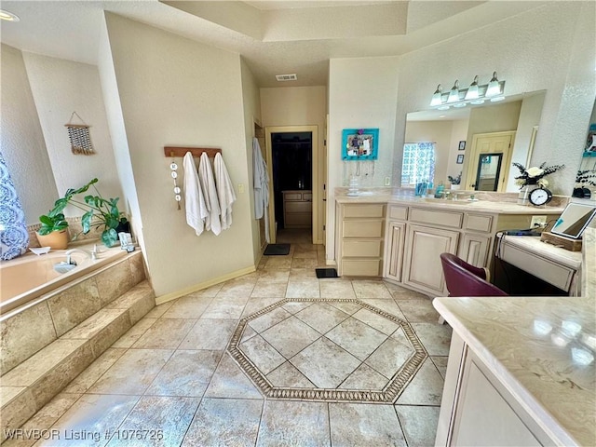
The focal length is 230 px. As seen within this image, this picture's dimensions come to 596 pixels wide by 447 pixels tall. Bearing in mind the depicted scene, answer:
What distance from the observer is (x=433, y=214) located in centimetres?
231

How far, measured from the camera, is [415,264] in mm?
2531

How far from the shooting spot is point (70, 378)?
1575mm

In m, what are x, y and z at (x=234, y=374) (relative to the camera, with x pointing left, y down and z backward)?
(0.45, 1.06, -1.62)

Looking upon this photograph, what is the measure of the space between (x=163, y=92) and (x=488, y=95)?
10.4 ft

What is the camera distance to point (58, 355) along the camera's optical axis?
61.4 inches

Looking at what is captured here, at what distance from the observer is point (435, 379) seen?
155 centimetres

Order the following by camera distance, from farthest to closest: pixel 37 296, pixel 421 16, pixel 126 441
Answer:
pixel 421 16 → pixel 37 296 → pixel 126 441

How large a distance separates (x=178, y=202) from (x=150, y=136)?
673 millimetres

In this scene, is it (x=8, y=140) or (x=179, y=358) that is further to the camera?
(x=8, y=140)

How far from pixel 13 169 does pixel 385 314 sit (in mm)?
3907

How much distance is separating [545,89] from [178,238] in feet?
12.2

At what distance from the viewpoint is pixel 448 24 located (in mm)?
2158

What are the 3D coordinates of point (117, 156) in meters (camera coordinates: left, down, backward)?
(2.00, -0.74, -2.56)

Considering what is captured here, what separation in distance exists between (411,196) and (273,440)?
2.71 meters

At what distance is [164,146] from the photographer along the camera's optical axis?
7.55ft

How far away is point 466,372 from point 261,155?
3244 millimetres

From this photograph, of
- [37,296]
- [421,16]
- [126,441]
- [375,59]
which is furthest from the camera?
[375,59]

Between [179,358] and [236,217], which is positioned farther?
[236,217]

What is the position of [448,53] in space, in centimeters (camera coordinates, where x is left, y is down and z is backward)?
(-160, -181, -246)

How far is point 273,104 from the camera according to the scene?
3885 millimetres

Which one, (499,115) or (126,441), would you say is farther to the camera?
(499,115)

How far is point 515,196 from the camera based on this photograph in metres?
2.26
